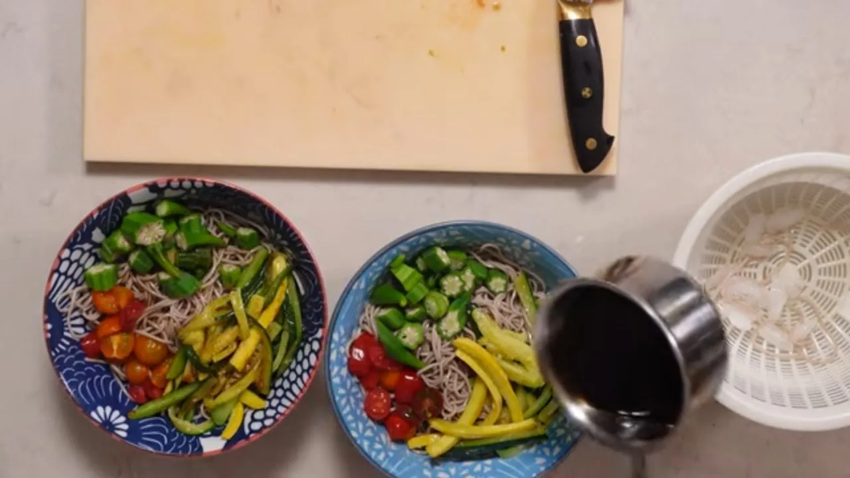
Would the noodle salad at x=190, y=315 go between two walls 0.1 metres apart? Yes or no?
No.

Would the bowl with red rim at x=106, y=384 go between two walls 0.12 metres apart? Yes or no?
No.

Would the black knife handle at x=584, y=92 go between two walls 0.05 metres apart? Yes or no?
Yes.

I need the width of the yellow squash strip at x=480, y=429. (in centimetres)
Close to 0.9 centimetres.

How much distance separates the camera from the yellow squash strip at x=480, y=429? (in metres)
I'd say 0.943 metres.

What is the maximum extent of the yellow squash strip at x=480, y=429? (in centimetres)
I'd put the yellow squash strip at x=480, y=429 at 7.8 centimetres.

